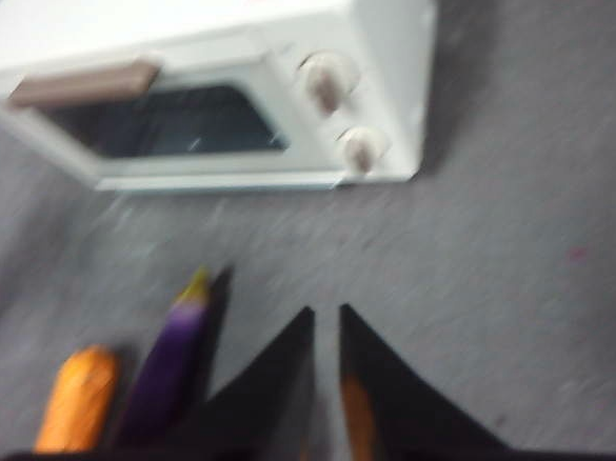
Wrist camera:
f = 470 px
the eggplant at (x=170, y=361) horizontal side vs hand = Left.
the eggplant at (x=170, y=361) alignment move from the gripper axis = 12 centimeters to the left; 18 centimeters down.
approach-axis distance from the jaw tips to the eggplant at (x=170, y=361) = 21 centimeters.
